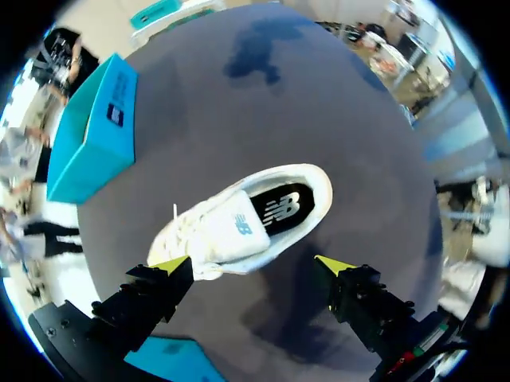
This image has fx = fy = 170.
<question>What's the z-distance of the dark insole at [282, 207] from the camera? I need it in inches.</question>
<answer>8.6 inches or so.</answer>
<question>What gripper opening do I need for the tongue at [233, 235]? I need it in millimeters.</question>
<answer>Approximately 54 millimeters.</answer>
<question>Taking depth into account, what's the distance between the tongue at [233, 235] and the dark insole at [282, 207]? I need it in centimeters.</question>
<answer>Roughly 8.4 centimeters.</answer>
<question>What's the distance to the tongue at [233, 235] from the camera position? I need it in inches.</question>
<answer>Approximately 6.3 inches.</answer>
